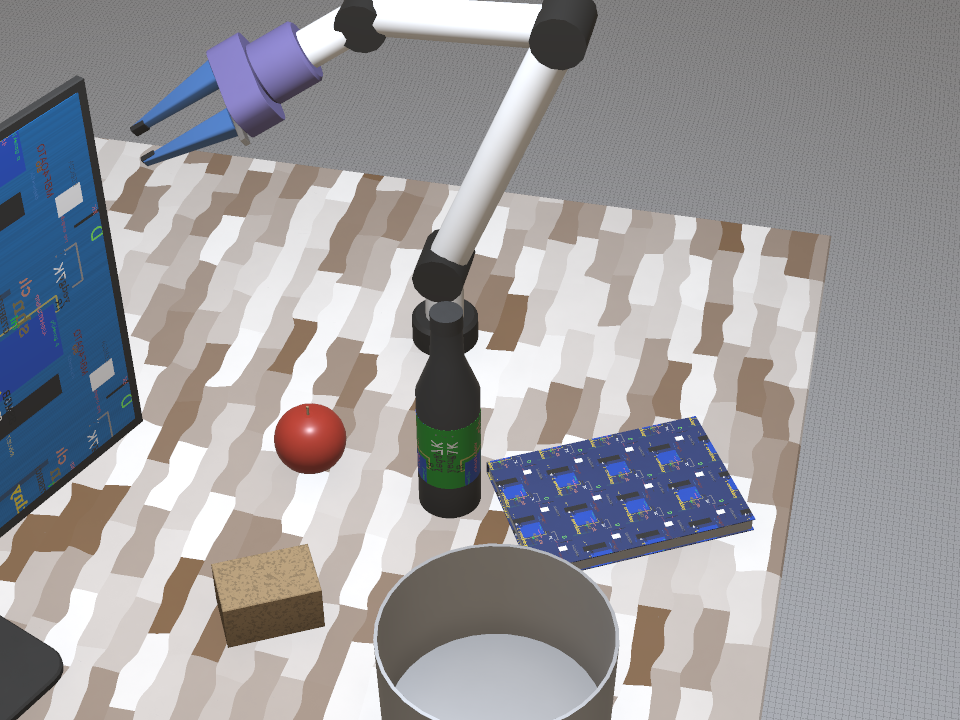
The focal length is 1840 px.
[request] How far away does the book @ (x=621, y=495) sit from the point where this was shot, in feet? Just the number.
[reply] 5.7
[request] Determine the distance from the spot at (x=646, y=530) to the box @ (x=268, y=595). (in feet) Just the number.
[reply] 1.2
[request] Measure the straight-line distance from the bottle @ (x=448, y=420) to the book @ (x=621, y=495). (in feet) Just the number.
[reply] 0.7
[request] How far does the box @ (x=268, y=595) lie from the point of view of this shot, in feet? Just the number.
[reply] 5.3
